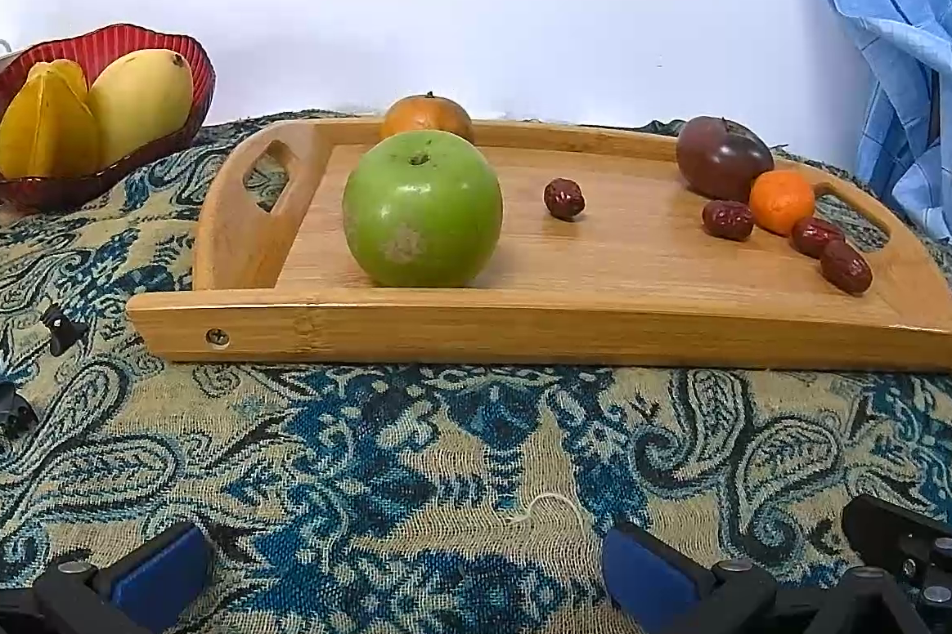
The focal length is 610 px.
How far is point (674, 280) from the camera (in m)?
0.242
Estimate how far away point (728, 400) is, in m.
0.189
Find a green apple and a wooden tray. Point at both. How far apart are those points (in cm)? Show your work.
Green apple: pixel (422, 198), depth ~ 19.2 cm
Wooden tray: pixel (695, 316), depth ~ 18.6 cm
Gap across the image ~ 9.8 cm
Depth gap = 19.2 - 18.6 = 0.6 cm
Total distance = sqrt(gap across the image**2 + depth gap**2) = sqrt(9.8**2 + 0.6**2) = 9.8 cm
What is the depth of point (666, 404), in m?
0.188
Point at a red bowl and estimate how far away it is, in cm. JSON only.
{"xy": [100, 46], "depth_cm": 44.4}
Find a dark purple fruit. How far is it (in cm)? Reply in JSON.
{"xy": [718, 154], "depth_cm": 30.8}
